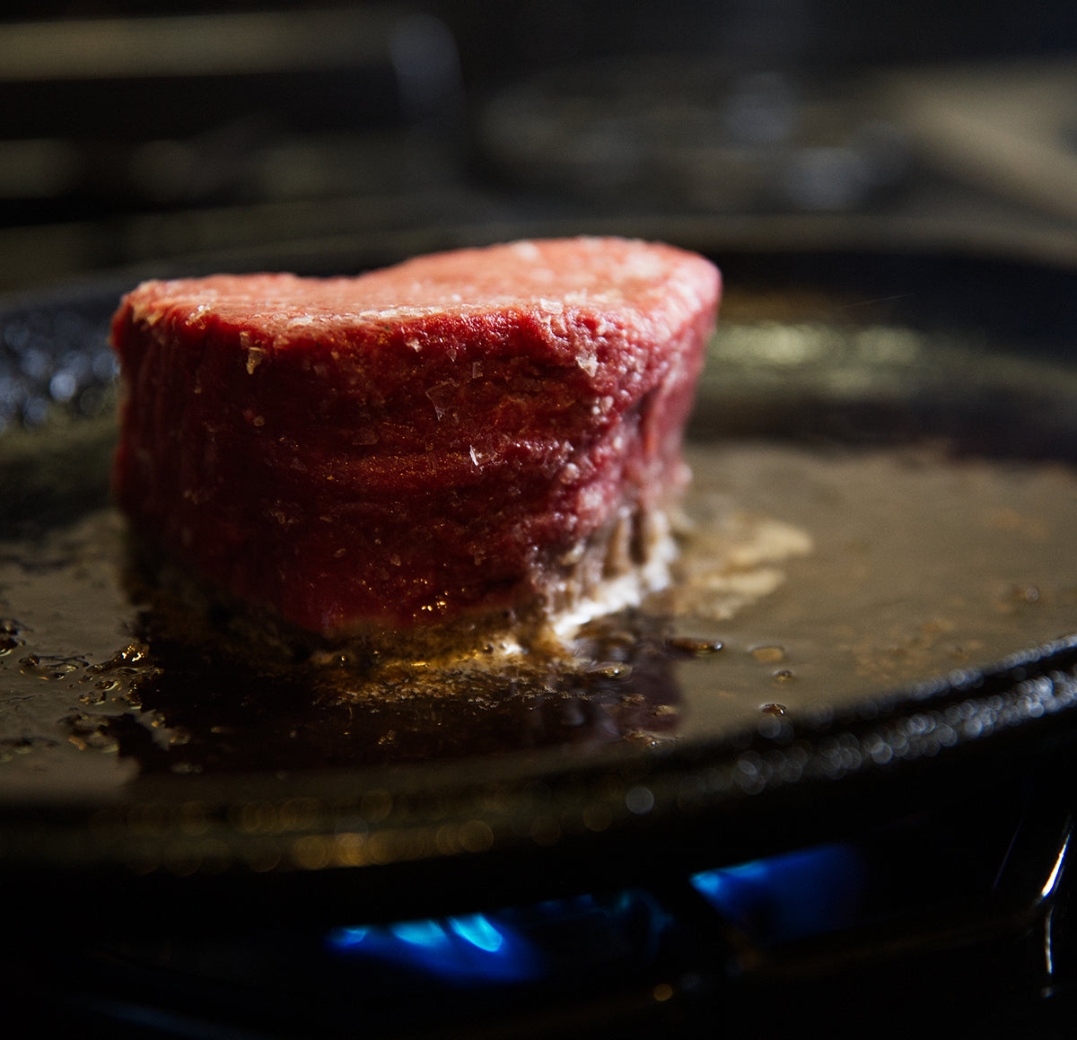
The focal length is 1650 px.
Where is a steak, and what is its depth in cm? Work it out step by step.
Pixel: (418, 432)
Endpoints: (117, 462), (689, 406)
Apparent size = √((689 - 117)² + (462 - 406)²) = 575 px
Real size ≈ 8.5 cm
Distance from the camera = focal length × real size / apparent size = 1650 × 8.5 / 575 = 24.4 cm
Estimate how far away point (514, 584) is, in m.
0.251
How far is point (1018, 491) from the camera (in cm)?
30.8
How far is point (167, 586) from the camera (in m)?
0.269
